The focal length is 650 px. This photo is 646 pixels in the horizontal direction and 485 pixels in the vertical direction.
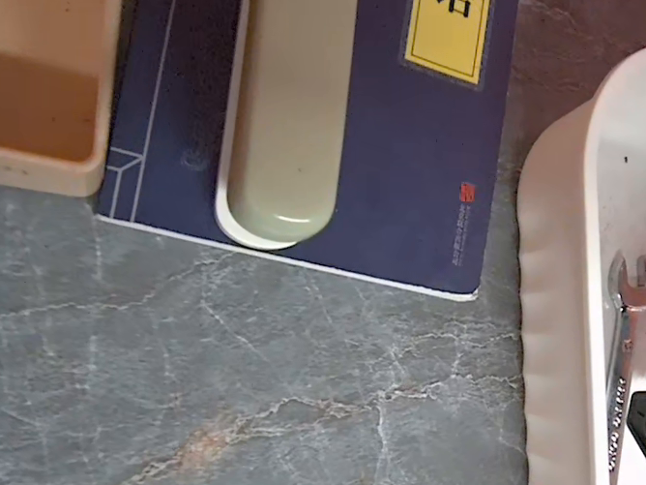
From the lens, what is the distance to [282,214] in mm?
196

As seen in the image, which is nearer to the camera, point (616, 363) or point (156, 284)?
point (156, 284)

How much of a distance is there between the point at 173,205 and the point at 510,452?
158mm

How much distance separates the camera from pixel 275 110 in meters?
0.199

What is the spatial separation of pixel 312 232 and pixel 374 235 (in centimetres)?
4.7

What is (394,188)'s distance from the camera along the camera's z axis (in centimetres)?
24.9

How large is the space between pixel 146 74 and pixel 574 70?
7.07 inches

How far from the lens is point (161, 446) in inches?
8.98

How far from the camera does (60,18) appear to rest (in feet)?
0.744

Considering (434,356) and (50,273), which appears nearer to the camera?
(50,273)

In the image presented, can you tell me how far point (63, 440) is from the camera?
0.727 feet

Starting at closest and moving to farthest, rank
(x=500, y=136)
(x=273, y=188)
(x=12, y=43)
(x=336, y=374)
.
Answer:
(x=273, y=188) < (x=12, y=43) < (x=336, y=374) < (x=500, y=136)

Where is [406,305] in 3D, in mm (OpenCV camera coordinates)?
(33, 23, 258)

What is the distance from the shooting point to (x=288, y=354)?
24.3 cm

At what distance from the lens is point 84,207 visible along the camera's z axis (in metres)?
0.231

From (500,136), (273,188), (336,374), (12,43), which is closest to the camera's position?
(273,188)

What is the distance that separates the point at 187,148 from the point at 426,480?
142mm

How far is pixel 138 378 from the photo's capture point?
229mm

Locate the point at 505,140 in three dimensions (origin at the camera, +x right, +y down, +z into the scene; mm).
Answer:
(79, -42, 278)

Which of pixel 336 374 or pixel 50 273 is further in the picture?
pixel 336 374

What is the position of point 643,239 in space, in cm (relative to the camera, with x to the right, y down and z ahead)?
(15.4, -0.3, 29.3)

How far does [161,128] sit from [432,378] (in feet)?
0.412

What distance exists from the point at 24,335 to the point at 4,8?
0.087 meters
